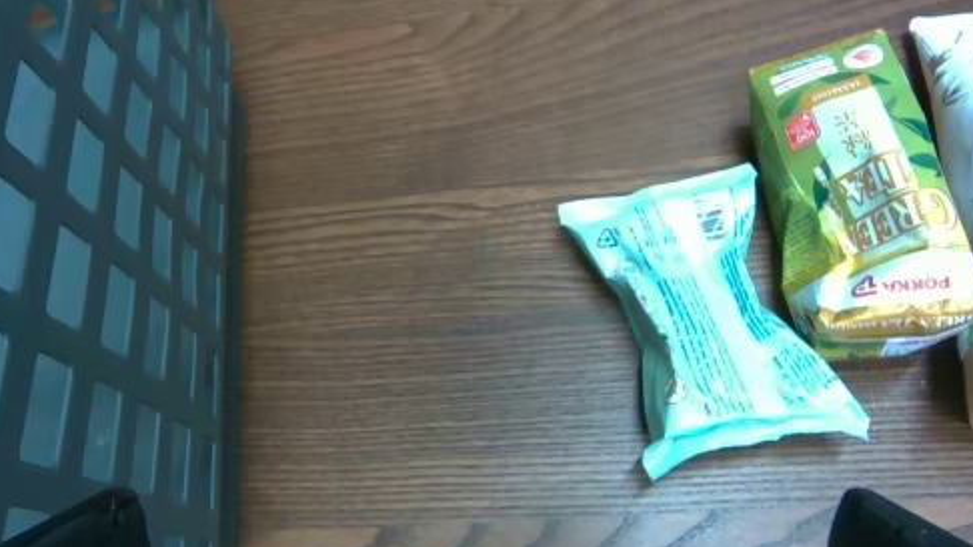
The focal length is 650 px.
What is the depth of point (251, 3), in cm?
42.2
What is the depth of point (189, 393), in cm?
23.8
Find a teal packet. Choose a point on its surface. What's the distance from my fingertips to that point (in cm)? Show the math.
Where the fingertips would meet: at (468, 524), depth ≈ 9.5 cm
Teal packet: at (741, 389), depth ≈ 23.8 cm
Ahead = object depth − fingertip depth = 23.8 − 9.5 = 14.3 cm
Right of the fingertips ≈ 9.9 cm
Down from the fingertips ≈ 0.1 cm
Straight-line distance = √(ahead² + right² + down²) = √(14.3² + 9.9² + 0.1²) = 17.4 cm
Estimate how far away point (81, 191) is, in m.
0.183
